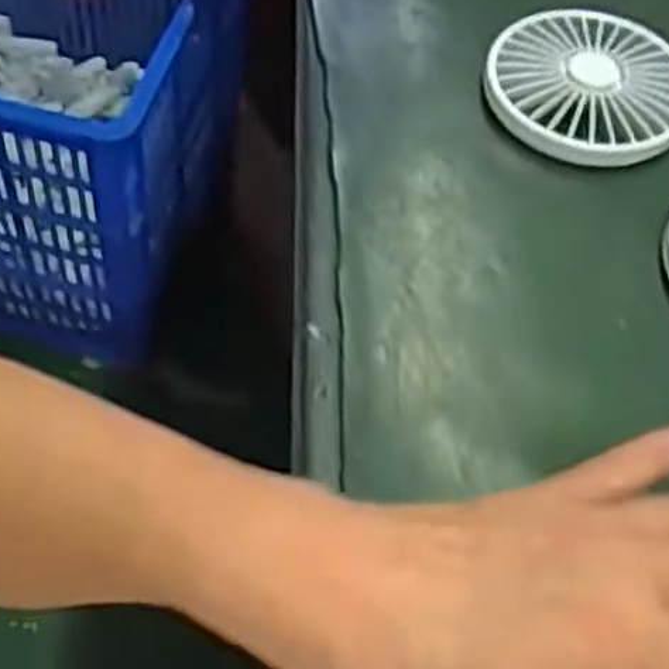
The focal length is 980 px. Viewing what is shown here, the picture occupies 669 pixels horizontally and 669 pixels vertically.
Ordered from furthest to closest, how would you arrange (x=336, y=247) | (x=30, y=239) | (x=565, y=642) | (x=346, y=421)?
(x=30, y=239) > (x=336, y=247) > (x=346, y=421) > (x=565, y=642)

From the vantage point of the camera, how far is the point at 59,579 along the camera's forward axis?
295 millimetres

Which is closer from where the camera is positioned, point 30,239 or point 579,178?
point 579,178

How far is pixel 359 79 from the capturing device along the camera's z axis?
17.75 inches

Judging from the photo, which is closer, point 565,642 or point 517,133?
point 565,642

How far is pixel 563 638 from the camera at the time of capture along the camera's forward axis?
9.00 inches

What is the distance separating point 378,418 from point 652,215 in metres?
0.146

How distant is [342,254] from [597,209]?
10.4cm

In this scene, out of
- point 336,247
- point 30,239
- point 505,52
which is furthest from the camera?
point 30,239

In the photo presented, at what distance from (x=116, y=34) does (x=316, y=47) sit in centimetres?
100.2

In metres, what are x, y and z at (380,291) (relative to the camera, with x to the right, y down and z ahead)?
(0.017, -0.016, 0.378)

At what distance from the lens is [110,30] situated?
1.354 meters

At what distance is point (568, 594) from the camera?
0.236 meters

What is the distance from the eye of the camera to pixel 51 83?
1.291 m

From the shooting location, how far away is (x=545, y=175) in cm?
41.5

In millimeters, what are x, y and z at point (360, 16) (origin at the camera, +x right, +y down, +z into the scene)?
(12, -154, 480)

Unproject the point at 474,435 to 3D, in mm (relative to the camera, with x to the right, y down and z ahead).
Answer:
(48, 35, 342)

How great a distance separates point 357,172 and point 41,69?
0.970 meters

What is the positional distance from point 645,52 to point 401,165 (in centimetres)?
12.2

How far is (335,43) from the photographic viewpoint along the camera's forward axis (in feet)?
1.485

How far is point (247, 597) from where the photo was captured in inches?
9.44

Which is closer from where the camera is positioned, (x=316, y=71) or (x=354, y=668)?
(x=354, y=668)

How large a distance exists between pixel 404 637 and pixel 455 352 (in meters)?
0.151
